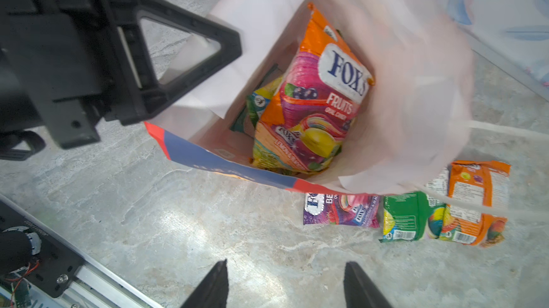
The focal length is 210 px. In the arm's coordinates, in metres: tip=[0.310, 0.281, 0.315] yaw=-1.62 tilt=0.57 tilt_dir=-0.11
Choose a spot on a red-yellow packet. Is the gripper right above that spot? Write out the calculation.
Red-yellow packet: at (477, 179)
Where the gripper would land: (277, 198)
Error right in the picture ≈ 0.354 m
Error up in the picture ≈ 0.033 m
Picture right, in the arm's axes = (cos(yaw), sin(yaw)) = (cos(-1.62), sin(-1.62)) = (-0.049, -0.999)
Picture up, in the arm's axes = (-sin(yaw), cos(yaw)) = (0.999, -0.049)
Move = error right · picture right + error up · picture up = 0.354 · (-0.049, -0.999) + 0.033 · (0.999, -0.049) = (0.016, -0.355) m
New position = tip + move = (0.310, 0.281) + (0.016, -0.355) = (0.326, -0.074) m
Length of the move = √(0.016² + (-0.355)²) = 0.355 m
Lined up (within 0.02 m)? 0.355 ≥ 0.02, so no
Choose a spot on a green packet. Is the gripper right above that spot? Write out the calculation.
Green packet: at (414, 211)
Where the gripper would land: (277, 198)
Error right in the picture ≈ 0.240 m
Error up in the picture ≈ -0.018 m
Picture right, in the arm's axes = (cos(yaw), sin(yaw)) = (cos(-1.62), sin(-1.62)) = (-0.049, -0.999)
Picture up, in the arm's axes = (-sin(yaw), cos(yaw)) = (0.999, -0.049)
Move = error right · picture right + error up · picture up = 0.240 · (-0.049, -0.999) + (-0.018) · (0.999, -0.049) = (-0.030, -0.239) m
New position = tip + move = (0.310, 0.281) + (-0.030, -0.239) = (0.280, 0.042) m
Length of the move = √((-0.030)² + (-0.239)²) = 0.241 m
Lined up (within 0.02 m)? 0.241 ≥ 0.02, so no
